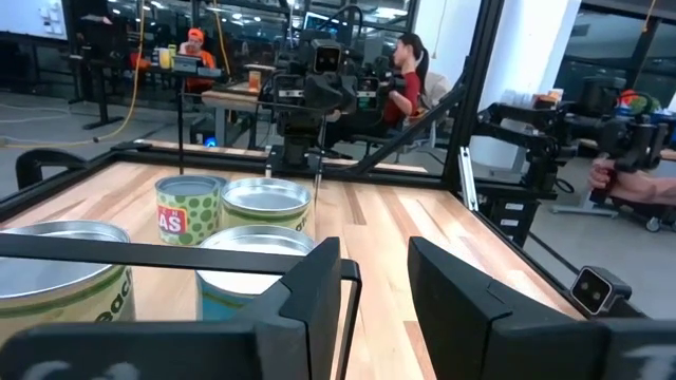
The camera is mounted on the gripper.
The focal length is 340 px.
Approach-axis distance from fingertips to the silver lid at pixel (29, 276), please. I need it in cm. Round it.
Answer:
2 centimeters
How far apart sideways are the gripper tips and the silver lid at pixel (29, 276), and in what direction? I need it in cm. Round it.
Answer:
Left by 14 centimeters
